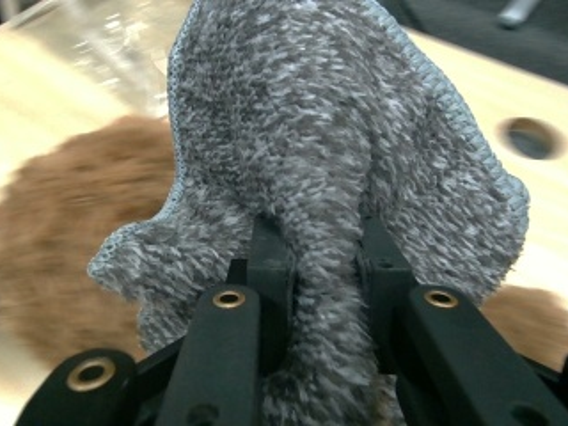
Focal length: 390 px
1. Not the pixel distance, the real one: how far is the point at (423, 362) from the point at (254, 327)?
3.0 cm
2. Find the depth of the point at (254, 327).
I'd estimate 6.4 cm.
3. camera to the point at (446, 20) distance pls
149.9 cm from the camera.
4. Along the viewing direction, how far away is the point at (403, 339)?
Roughly 7.4 cm from the viewpoint.
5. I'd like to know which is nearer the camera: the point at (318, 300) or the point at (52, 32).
It's the point at (318, 300).
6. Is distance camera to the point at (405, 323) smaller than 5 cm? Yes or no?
No.
